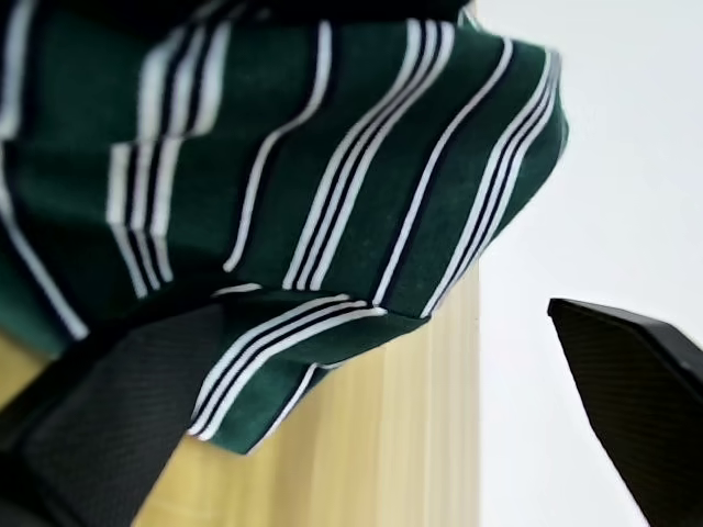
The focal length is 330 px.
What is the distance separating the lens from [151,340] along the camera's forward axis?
0.065 meters

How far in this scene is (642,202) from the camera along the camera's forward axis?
0.521m

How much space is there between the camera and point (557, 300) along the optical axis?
0.289 feet

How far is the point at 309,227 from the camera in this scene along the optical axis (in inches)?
4.21

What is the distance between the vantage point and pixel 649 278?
20.09 inches

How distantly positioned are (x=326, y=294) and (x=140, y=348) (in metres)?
0.064

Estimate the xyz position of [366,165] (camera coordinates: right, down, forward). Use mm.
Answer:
(2, -37, 104)

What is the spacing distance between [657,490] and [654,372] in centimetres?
2.3

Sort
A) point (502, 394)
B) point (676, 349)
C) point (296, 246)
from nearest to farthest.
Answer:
point (676, 349)
point (296, 246)
point (502, 394)

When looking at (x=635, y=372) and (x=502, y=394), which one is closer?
(x=635, y=372)

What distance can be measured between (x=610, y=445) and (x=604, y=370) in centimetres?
1.7

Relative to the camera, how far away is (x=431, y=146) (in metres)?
0.106

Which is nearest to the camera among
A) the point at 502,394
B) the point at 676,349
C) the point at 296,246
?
the point at 676,349

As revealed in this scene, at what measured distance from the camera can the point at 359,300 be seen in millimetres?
123

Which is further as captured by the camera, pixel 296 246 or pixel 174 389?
pixel 296 246

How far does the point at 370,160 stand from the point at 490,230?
0.166 ft

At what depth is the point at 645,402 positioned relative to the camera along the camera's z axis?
0.207ft

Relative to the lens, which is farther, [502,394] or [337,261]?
[502,394]

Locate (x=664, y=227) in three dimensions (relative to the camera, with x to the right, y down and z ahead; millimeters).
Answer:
(464, -83, 506)

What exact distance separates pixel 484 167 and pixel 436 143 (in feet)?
0.068

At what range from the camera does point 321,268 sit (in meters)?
0.114

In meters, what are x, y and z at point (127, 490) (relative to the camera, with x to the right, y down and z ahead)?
(-0.043, 0.039, 0.062)

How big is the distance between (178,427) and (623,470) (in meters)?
0.097
